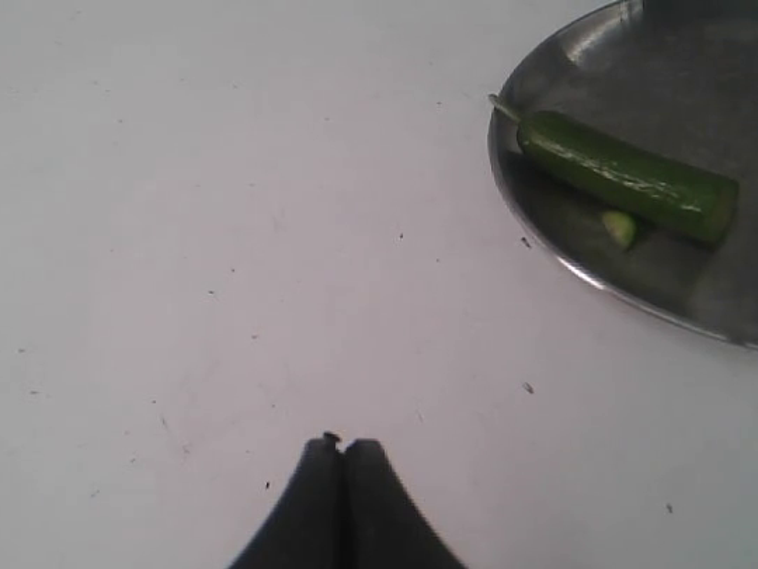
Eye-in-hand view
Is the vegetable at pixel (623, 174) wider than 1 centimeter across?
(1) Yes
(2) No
(1)
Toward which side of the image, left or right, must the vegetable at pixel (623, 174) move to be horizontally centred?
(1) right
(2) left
(2)
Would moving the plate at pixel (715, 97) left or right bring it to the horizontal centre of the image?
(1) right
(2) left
(2)
